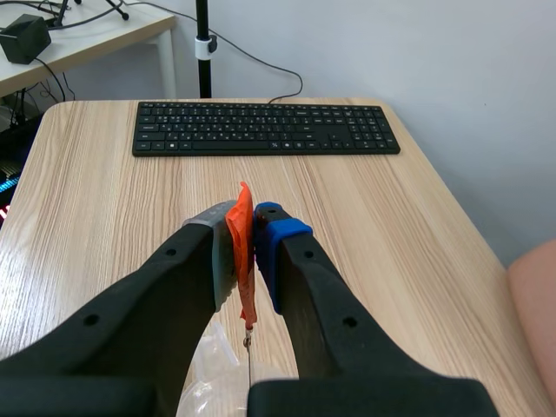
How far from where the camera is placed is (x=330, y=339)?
6.1 cm

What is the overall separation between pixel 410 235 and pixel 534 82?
1.093 ft

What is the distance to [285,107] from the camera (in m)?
0.577

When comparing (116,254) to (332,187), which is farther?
(332,187)

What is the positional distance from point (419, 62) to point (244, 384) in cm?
57.6

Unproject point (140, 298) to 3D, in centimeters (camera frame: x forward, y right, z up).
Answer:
(6.9, -2.9, -1.9)

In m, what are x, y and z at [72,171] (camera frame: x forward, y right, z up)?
(0.450, -0.282, 0.047)

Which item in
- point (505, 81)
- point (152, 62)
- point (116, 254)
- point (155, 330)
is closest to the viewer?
point (155, 330)

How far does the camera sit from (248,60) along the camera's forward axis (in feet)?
2.533

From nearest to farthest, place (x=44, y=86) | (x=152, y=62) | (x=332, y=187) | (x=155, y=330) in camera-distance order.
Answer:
(x=155, y=330) < (x=332, y=187) < (x=152, y=62) < (x=44, y=86)

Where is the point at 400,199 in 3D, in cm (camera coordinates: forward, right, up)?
(49.5, 17.0, 1.1)

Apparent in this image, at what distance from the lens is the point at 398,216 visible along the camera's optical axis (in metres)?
0.472

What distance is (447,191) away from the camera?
520mm

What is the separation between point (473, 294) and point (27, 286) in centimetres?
49.3

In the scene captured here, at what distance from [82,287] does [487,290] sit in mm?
463

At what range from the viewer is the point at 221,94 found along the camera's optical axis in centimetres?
87.8

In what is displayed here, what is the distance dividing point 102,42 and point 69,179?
0.375 meters

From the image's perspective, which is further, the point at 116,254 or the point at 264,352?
the point at 116,254

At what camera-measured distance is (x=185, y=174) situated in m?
0.473

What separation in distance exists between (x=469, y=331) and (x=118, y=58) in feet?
3.082

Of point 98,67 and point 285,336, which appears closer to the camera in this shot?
point 285,336

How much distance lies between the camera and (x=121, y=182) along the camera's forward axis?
1.473 ft

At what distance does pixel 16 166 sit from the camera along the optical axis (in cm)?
77.2
